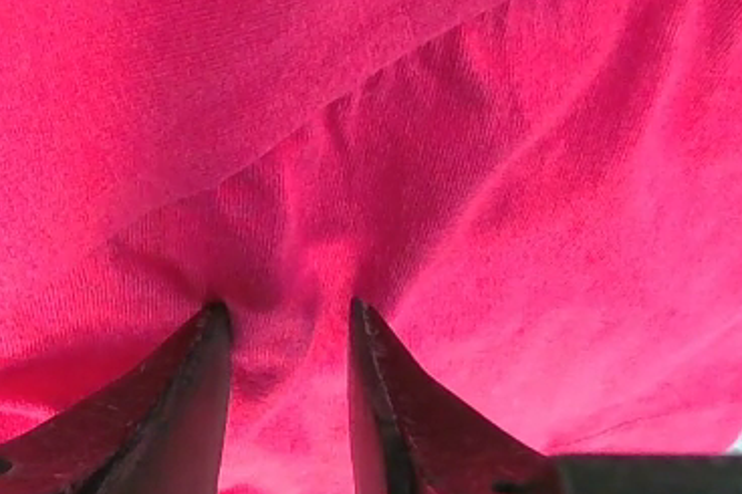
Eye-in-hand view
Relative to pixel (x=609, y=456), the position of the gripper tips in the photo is higher.
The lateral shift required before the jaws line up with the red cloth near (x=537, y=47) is 4.0 cm right.
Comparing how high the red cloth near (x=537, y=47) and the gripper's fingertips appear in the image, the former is higher.
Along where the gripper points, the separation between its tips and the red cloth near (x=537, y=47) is 1.9 cm.
